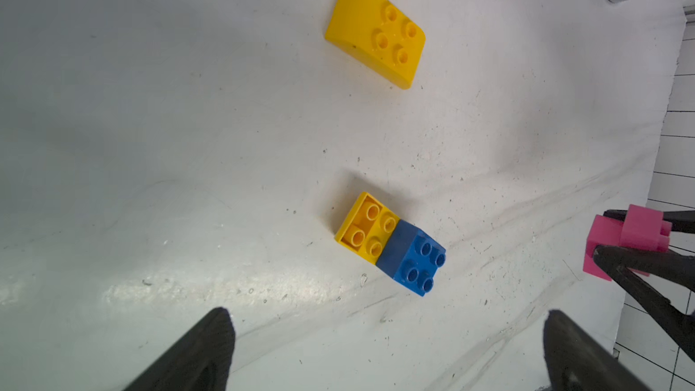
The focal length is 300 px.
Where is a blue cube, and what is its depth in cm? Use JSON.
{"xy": [412, 257], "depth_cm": 18.5}
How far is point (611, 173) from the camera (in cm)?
50.1
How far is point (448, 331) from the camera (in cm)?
27.8
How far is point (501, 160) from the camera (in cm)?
29.5
